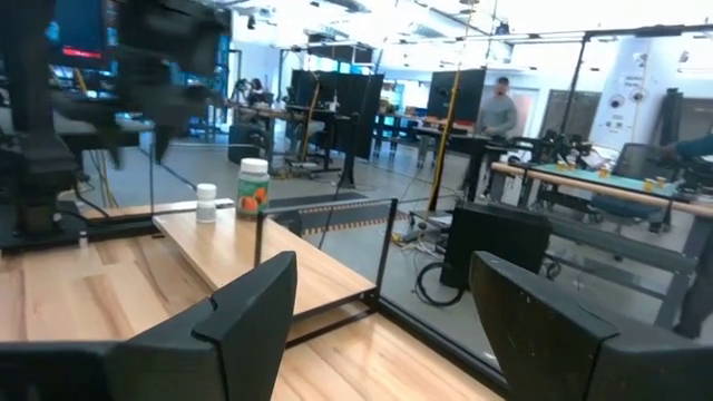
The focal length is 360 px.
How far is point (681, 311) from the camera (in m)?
2.00
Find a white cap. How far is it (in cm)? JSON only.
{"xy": [251, 165], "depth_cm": 68.6}
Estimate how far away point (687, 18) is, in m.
3.47
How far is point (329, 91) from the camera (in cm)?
432.7
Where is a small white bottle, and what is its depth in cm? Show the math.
Pixel: (206, 189)
Edges: (206, 184), (206, 223)
Apparent span = 223 - 184 = 39 px
Actual span ≈ 7.3 cm
Distance from the camera = focal length × actual span / apparent span = 360 × 7.3 / 39 = 67.4 cm
